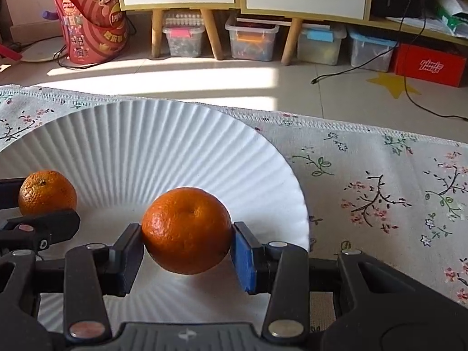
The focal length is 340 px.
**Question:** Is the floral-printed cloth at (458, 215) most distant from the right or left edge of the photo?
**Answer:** left

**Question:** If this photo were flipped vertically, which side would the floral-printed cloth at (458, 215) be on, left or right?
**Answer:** right

